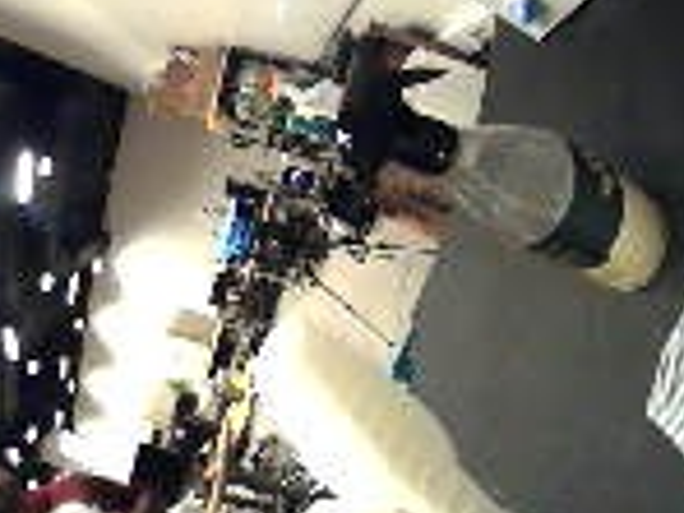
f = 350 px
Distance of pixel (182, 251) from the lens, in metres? 4.910
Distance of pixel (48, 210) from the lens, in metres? 3.318
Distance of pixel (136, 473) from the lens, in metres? 1.690
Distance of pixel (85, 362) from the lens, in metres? 5.065
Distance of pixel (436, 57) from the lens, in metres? 0.975
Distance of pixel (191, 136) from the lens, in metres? 4.650
